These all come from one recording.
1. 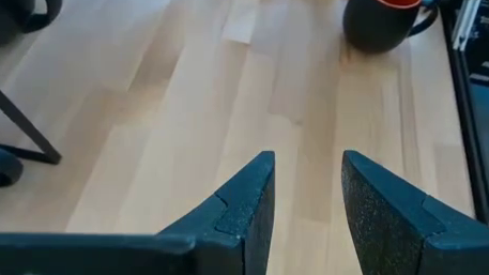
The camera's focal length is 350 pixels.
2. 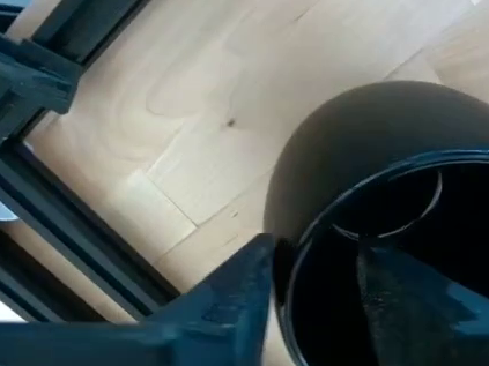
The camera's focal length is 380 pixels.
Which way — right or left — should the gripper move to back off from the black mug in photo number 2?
left
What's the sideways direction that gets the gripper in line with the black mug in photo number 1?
right
